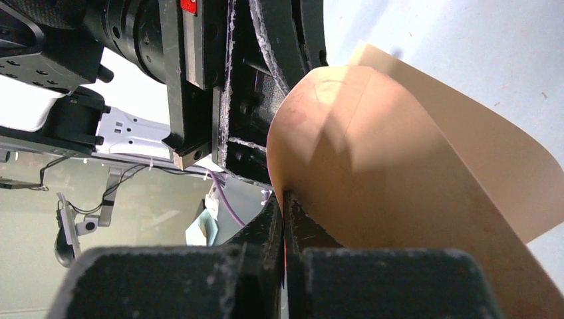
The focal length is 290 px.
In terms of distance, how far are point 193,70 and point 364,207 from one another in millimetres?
87

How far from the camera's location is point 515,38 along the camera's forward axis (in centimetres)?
28.7

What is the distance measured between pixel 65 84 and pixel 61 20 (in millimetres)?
52

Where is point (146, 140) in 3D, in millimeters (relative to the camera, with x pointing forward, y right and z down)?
(452, -218, -32)

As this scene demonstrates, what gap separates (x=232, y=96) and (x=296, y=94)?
1.13 inches

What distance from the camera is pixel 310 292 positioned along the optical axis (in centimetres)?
3.2

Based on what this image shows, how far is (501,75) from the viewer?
0.956ft

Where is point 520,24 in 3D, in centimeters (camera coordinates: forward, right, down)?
(28.5, 23.8, -13.7)

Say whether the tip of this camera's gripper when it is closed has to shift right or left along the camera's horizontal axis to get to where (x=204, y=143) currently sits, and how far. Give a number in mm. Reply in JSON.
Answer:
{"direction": "left", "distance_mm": 40}

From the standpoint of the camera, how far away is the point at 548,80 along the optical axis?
0.258m

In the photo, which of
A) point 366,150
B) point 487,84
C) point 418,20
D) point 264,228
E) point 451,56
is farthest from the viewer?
point 418,20

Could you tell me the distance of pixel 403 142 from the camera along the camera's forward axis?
4.07 inches

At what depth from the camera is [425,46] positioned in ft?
1.228

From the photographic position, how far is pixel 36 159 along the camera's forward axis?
0.715 metres

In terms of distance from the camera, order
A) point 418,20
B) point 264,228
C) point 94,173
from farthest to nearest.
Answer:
point 94,173 → point 418,20 → point 264,228

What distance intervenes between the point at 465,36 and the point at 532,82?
0.319 ft

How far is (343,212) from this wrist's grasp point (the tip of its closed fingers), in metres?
0.039

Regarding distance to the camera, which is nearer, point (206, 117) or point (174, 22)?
point (174, 22)

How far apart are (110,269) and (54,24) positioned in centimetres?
18.7

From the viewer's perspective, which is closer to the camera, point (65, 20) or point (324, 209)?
point (324, 209)

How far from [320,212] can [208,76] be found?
0.074m

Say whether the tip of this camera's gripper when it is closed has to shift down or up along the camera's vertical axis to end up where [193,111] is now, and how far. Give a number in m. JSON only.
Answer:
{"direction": "up", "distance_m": 0.040}

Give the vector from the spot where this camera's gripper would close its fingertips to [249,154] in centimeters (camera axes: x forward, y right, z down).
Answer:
(0.4, -1.8, -2.0)

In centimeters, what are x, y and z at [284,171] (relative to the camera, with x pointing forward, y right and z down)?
(12.9, 0.0, 0.5)

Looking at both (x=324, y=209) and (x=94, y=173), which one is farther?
(x=94, y=173)

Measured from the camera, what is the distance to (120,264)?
0.109 feet

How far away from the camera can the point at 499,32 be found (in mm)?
301
